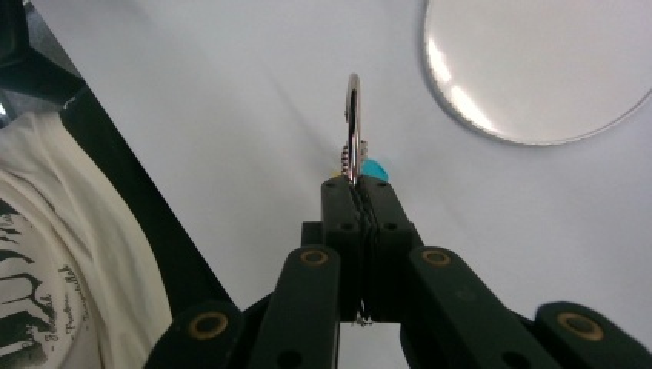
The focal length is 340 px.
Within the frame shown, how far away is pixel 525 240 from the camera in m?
0.262

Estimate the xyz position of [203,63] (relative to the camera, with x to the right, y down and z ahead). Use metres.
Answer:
(-0.108, -0.107, 0.296)

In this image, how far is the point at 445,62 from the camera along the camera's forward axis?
0.254m

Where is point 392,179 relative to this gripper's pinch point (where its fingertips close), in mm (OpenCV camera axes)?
(47, -11, 164)

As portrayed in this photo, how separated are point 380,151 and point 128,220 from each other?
1.012 ft

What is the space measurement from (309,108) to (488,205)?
0.541 feet

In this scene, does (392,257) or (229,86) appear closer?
(392,257)

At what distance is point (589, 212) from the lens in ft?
0.829

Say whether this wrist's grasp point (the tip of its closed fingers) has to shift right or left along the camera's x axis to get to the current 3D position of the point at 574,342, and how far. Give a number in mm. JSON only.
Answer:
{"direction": "right", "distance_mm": 29}

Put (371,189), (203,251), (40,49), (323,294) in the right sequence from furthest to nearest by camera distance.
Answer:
(40,49)
(203,251)
(371,189)
(323,294)

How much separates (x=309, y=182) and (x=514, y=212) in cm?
16.6

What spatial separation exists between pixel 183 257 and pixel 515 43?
381mm

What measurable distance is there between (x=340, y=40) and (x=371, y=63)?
0.032 m

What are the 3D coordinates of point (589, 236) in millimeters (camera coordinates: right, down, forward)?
(202, 40, 254)

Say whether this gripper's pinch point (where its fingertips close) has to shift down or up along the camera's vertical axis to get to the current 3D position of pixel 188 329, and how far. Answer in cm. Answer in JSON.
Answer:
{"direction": "down", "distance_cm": 1.7}

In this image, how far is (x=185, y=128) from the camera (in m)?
0.304

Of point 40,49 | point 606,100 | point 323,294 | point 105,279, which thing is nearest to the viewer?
point 323,294

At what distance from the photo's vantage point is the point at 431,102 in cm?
26.6

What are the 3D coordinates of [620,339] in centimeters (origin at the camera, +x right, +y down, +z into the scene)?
(4.6, 2.4, 5.2)

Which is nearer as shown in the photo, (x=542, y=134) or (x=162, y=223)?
(x=542, y=134)

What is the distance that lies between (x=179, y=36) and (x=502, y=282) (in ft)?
1.139

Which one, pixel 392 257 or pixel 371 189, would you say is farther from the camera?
pixel 371 189

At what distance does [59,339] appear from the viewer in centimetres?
34.8

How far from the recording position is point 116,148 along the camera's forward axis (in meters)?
0.388

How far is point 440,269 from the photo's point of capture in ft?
0.223

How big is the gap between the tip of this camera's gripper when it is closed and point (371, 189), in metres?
0.008

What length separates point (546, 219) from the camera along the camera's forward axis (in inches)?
10.16
